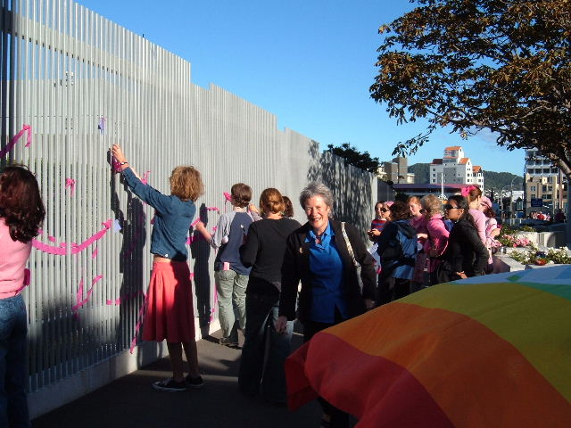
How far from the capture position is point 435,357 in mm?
1931

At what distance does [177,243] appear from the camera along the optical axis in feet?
20.8

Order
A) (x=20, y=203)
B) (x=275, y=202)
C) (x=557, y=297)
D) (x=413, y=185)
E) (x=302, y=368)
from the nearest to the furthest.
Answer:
(x=557, y=297) → (x=302, y=368) → (x=20, y=203) → (x=275, y=202) → (x=413, y=185)

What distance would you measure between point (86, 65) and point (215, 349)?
12.6 ft

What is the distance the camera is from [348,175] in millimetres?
17422

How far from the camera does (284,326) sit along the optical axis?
5.17m

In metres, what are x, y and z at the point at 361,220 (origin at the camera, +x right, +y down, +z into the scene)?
(2.19, 0.19, 19.20)

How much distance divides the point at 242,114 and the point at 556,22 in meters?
8.96

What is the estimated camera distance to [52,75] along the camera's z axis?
18.0 feet

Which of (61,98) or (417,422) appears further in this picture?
(61,98)

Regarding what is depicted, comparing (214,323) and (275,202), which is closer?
(275,202)

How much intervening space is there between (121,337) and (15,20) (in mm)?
3297

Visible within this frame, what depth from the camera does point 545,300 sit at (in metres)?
2.10

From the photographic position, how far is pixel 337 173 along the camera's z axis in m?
16.2

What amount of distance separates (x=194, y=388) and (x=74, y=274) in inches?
64.2

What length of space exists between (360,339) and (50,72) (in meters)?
4.11

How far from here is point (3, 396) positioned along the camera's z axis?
4.27 meters

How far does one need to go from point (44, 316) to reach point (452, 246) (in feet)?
14.1

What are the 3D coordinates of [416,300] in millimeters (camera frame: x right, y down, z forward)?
(471, 313, 2406)

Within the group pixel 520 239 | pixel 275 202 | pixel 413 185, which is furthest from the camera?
pixel 413 185

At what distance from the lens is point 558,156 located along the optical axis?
17906mm

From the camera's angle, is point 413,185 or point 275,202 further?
point 413,185

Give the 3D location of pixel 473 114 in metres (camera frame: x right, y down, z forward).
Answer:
(4.87, -2.58, 17.33)
